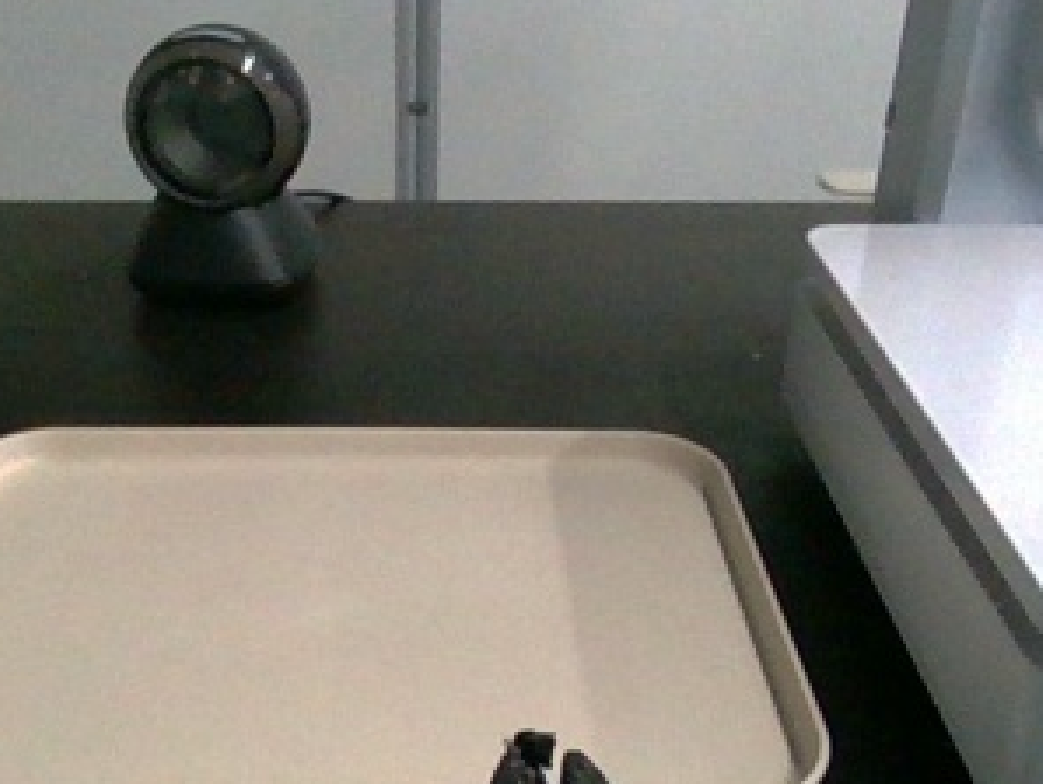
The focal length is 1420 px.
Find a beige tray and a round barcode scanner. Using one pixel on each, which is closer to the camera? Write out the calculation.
Beige tray: at (138, 624), depth: about 49.2 cm
Round barcode scanner: at (215, 99), depth: about 70.5 cm
Depths: 49.2 < 70.5
Closer to the camera: beige tray
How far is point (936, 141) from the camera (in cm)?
66.2
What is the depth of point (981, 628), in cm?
38.7
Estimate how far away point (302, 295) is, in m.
0.747
